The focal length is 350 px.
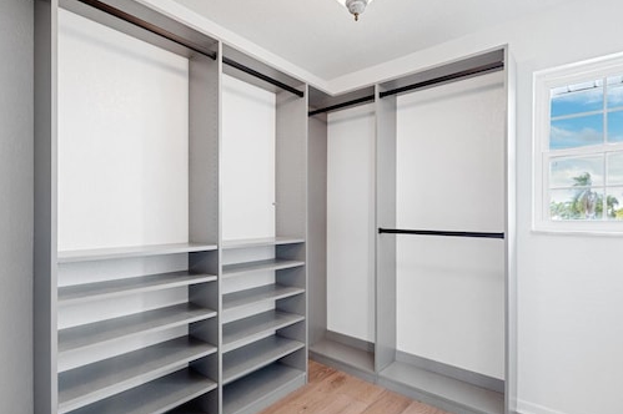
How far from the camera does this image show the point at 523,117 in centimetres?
239

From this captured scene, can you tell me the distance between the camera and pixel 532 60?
2.39 meters

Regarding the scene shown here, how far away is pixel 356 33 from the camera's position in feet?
8.94

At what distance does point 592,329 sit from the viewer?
6.97ft

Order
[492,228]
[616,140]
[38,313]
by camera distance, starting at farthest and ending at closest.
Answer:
[492,228], [616,140], [38,313]

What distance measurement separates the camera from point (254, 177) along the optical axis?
2861mm

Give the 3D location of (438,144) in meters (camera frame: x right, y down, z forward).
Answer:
(1.01, -0.49, 2.82)

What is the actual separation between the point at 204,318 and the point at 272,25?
6.92ft

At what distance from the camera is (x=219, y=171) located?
2.13 meters

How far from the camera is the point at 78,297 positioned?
1.56 m

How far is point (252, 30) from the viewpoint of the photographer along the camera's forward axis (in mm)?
2717

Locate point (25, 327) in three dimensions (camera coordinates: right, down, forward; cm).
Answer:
(-134, 57, 161)

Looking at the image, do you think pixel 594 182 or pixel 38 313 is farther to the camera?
pixel 594 182

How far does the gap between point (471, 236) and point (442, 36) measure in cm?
155

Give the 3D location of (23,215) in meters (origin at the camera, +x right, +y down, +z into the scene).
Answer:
(-1.34, 0.04, 1.62)

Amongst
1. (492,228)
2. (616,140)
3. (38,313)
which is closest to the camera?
(38,313)

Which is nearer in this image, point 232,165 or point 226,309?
point 226,309

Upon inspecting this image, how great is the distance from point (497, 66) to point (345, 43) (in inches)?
45.2

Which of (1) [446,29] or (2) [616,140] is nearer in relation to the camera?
(2) [616,140]

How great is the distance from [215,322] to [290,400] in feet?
2.91

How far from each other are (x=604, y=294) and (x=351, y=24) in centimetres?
240

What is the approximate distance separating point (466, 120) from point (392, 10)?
952 mm

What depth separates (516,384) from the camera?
233 cm
